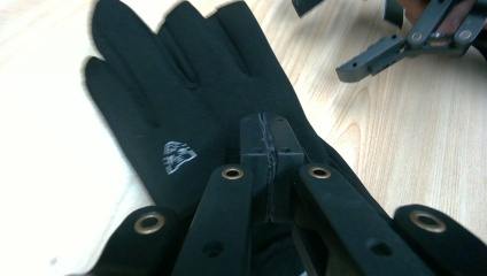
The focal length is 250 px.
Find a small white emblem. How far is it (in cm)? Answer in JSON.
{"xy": [179, 153], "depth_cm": 14.6}
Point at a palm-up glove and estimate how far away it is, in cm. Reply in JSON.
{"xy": [182, 78], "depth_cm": 17.6}
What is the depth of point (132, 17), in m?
0.186
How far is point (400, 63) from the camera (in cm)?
24.1
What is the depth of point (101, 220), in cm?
12.9
